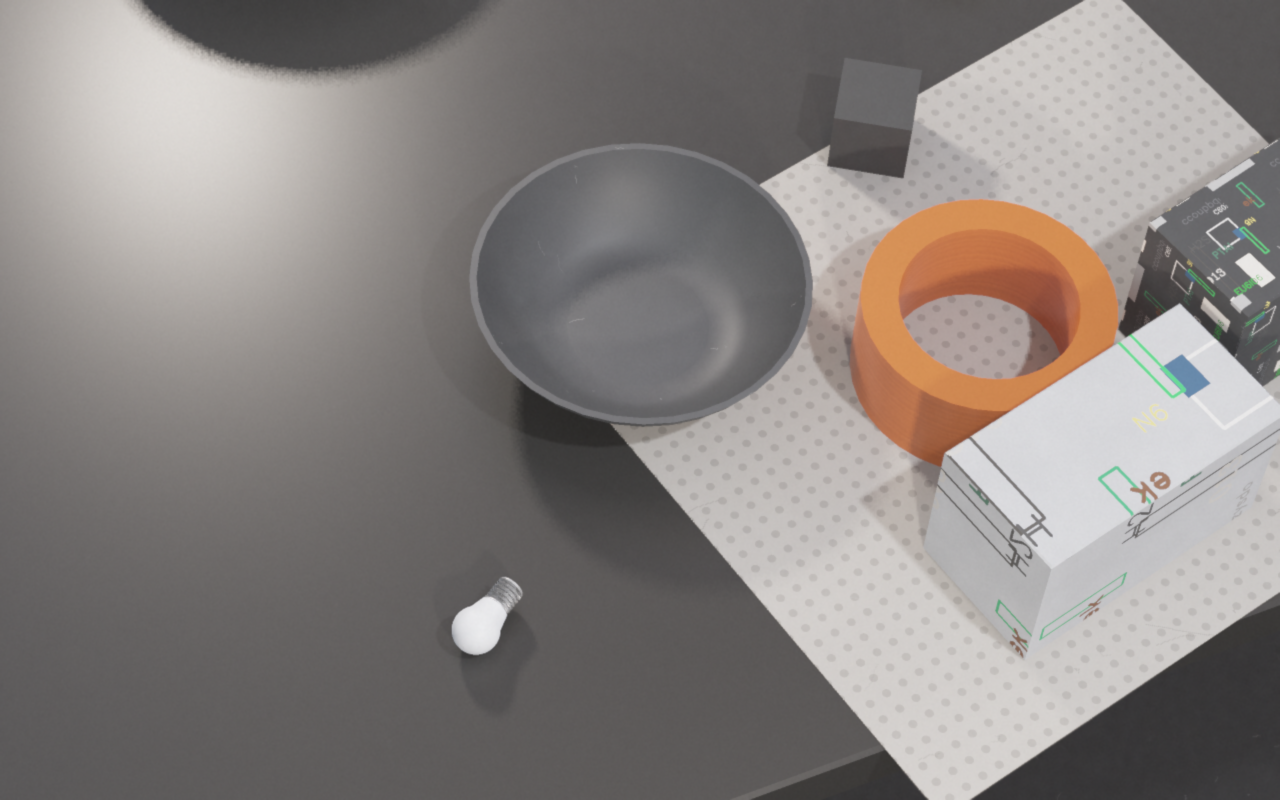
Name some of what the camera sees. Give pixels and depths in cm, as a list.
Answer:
- cube (874, 118): 141.4 cm

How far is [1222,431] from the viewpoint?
128.4 cm

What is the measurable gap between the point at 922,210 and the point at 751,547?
0.163 m

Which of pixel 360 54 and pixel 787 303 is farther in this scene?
pixel 360 54

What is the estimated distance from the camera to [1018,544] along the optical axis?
126.0 centimetres

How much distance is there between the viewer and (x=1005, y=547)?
4.169 feet

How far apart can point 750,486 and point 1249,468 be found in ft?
0.670

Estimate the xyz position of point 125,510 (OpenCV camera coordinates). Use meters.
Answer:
(-0.211, 0.045, 1.330)

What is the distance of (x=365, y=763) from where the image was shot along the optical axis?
1.271m

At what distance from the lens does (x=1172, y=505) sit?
1284 mm

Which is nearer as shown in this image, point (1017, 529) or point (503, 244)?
point (1017, 529)

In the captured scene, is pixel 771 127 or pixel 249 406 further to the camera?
pixel 771 127

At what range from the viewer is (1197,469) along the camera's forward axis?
1.274m

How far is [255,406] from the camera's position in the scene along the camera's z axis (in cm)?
136.0

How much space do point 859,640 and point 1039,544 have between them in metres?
0.097

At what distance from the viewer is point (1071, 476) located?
126.9cm

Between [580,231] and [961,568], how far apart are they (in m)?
0.228

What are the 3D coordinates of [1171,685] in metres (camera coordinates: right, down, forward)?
(0.355, 0.191, 2.166)
